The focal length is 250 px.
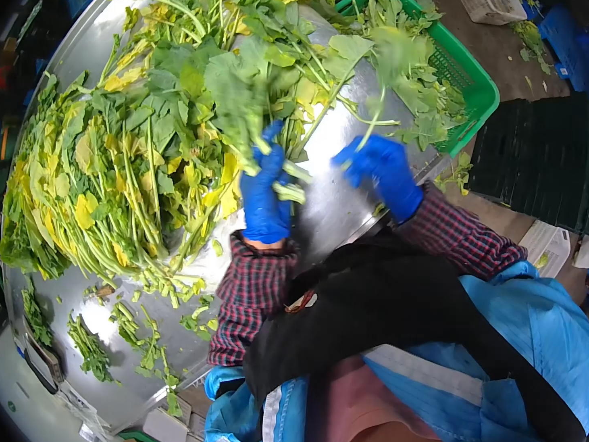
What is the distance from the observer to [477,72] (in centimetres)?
53.8

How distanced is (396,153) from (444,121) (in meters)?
0.631

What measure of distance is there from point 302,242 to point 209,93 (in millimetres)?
348

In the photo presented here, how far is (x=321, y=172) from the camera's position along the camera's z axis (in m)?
0.473

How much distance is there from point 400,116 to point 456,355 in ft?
1.501

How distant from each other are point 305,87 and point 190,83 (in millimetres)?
215

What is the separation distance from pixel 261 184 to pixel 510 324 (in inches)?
11.71

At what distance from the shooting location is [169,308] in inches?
22.02

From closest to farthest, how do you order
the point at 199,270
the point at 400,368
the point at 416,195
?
the point at 400,368, the point at 416,195, the point at 199,270

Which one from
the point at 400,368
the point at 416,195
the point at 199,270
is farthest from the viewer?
the point at 199,270

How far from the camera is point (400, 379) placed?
126 millimetres

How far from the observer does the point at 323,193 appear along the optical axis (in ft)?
1.598

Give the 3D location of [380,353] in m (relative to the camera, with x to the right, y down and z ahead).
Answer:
(0.057, 0.093, 0.147)

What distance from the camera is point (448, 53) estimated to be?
1.934ft

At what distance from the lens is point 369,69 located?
0.436m

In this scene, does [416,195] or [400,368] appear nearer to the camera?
[400,368]

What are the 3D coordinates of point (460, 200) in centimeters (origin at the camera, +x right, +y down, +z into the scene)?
(100.0, -13.1, 126.1)

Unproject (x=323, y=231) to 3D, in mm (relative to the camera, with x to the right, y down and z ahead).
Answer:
(60, 21, 512)

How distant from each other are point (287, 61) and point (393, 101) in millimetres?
232

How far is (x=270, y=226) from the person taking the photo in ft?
0.990

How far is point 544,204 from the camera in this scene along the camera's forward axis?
24.93 inches
